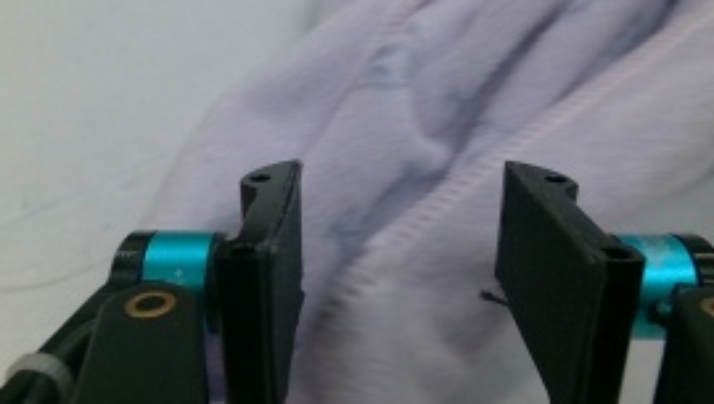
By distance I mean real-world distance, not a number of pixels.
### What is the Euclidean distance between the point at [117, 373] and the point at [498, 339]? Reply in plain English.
Somewhere around 8.1 cm.

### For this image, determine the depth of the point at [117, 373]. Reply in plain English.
It's about 5.8 cm away.

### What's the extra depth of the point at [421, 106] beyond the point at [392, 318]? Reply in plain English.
I'd say 2.7 cm.

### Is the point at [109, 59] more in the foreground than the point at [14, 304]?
No.

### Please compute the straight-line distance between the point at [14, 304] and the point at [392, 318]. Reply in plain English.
Around 9.2 cm.

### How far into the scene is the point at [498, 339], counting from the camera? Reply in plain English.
11.8 cm or so.

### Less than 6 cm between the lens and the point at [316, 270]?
No.

